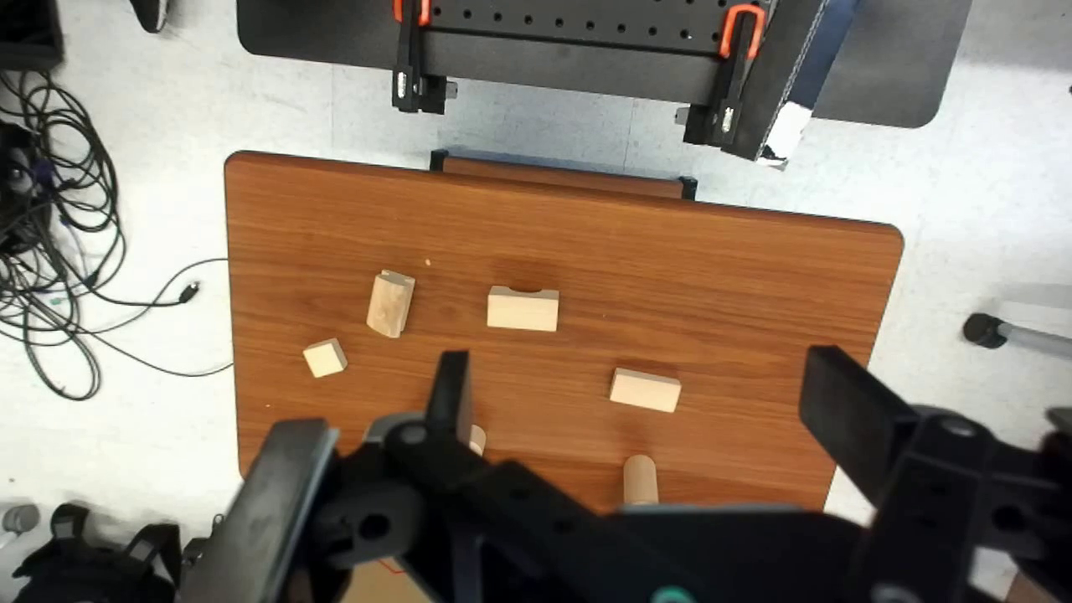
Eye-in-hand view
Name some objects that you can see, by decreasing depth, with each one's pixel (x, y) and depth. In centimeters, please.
black cable bundle: [63, 239]; 139.4 cm
wooden block: [325, 358]; 58.5 cm
wooden cylinder: [640, 472]; 57.9 cm
wooden block: [629, 386]; 56.8 cm
wooden block: [507, 307]; 54.3 cm
wooden block: [392, 292]; 54.1 cm
black perforated metal plate: [893, 65]; 49.9 cm
orange black clamp: [714, 123]; 49.6 cm

